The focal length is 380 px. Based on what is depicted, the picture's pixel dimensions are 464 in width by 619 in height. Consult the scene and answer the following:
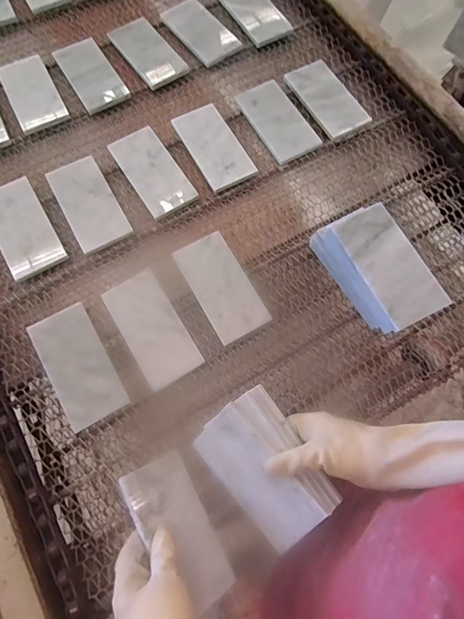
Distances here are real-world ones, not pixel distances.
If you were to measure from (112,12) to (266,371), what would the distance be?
0.707 m

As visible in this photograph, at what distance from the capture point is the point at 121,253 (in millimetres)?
539

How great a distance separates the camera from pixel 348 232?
467mm

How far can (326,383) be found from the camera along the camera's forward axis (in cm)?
49.6

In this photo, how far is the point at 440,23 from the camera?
1.656 metres

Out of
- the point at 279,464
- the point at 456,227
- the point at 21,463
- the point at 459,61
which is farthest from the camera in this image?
the point at 459,61

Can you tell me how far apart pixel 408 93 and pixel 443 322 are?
0.396 metres

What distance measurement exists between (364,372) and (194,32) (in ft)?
2.061

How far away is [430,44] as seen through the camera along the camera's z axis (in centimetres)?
166.4

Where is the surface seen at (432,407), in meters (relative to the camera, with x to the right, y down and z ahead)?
(0.635, 0.310, 1.200)

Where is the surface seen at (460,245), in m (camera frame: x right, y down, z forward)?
(0.338, -0.095, 0.561)

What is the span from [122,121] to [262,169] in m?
0.242

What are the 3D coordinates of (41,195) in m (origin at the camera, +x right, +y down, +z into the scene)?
(-0.284, -0.169, 0.566)

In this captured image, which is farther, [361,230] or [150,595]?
[361,230]

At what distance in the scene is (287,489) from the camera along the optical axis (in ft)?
1.301

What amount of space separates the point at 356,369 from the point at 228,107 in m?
0.467

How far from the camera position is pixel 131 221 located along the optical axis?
0.550 m

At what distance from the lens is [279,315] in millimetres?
522

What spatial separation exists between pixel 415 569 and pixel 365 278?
0.954ft

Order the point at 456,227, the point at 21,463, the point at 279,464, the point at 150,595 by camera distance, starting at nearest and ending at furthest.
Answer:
the point at 150,595 → the point at 279,464 → the point at 21,463 → the point at 456,227

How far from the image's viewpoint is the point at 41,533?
1.405 ft

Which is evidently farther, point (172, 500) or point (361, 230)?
point (361, 230)

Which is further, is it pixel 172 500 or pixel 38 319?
pixel 38 319
